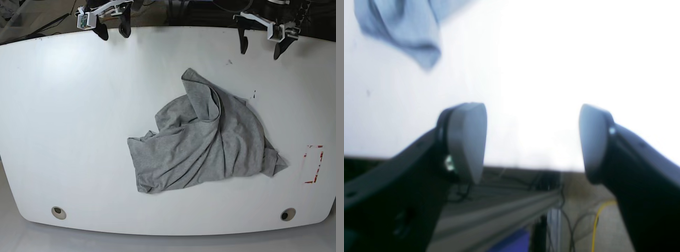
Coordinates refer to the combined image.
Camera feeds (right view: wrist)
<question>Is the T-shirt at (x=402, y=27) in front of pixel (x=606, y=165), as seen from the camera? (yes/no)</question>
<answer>no</answer>
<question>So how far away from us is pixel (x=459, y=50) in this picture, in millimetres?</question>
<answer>Its depth is about 285 mm.</answer>
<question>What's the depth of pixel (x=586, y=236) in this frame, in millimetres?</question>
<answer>Somewhere near 758 mm.</answer>
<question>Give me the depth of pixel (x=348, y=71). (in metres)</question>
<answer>Its depth is about 0.383 m.</answer>
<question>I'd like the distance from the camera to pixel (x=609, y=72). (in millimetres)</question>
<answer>I'd estimate 191 mm.</answer>
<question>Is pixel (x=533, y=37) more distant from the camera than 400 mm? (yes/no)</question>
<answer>no</answer>
